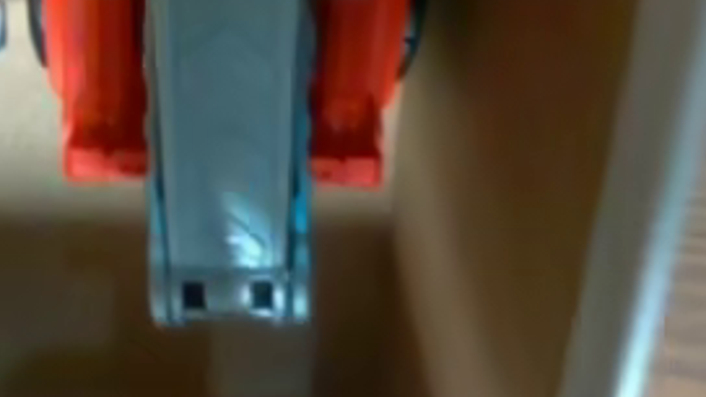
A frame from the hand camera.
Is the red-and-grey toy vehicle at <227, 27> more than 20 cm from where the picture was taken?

No

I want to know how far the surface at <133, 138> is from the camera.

12.1 cm

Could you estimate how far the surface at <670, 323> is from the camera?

20.6 cm

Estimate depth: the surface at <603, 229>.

9.7 cm

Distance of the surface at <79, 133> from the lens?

12.0 cm

